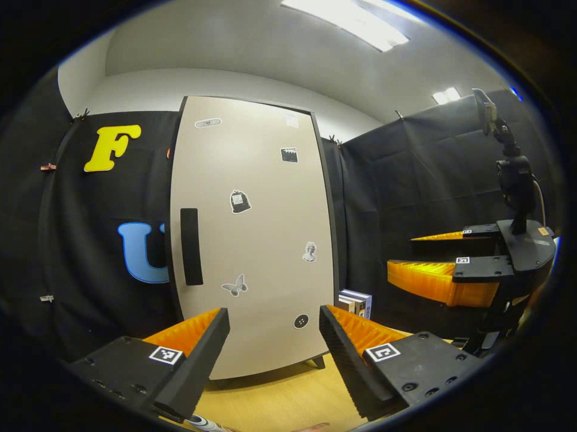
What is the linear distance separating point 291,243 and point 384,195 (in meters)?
1.10

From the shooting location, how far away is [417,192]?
1030 mm

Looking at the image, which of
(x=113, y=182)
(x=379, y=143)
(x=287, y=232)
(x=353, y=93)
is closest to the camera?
(x=287, y=232)

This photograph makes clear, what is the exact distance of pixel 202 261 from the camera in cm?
32.4

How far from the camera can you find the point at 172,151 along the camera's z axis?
0.34 m

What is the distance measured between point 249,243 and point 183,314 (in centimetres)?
21.7

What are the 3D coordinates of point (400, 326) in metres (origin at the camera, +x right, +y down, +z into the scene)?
(0.778, 0.825, 0.927)

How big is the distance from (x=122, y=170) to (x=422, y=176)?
66.93 inches

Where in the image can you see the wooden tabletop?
(278, 399)

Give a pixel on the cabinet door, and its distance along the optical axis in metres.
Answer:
(254, 240), 0.373 metres

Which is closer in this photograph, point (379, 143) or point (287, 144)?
point (287, 144)

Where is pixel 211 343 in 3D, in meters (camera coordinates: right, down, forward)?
(-0.049, 0.098, 0.094)

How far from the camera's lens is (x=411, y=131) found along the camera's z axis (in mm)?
1030

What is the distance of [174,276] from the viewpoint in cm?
29.9

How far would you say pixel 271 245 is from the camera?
0.39 meters

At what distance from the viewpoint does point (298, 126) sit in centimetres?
47.7

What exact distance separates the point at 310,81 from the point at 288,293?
205.2 cm

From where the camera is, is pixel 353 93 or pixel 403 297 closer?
pixel 403 297

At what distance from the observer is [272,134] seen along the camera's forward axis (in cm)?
43.6
